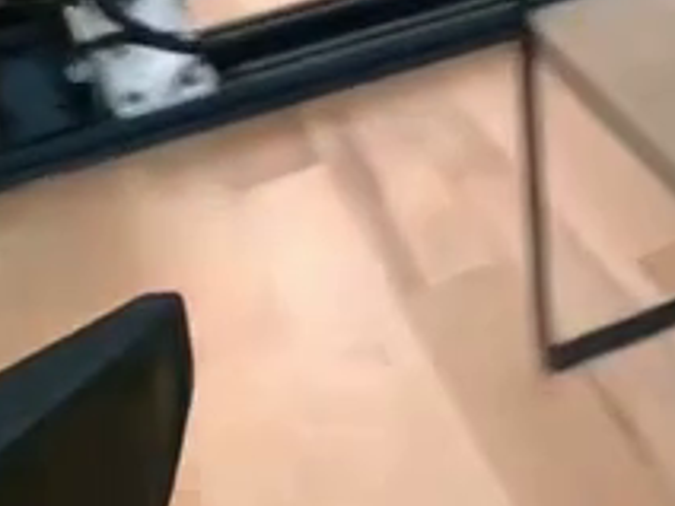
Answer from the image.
depth excess of the spot at (221, 33) over the spot at (329, 307) ... 6.4 inches
depth order the spot at (622, 402) vs the spot at (1, 440) - farther ... The spot at (622, 402)
the spot at (189, 36) distance from lens ... 23.1 inches
camera range to the spot at (361, 326) ... 16.6 inches
Euclidean the spot at (622, 402)–the spot at (189, 36) ... 13.2 inches
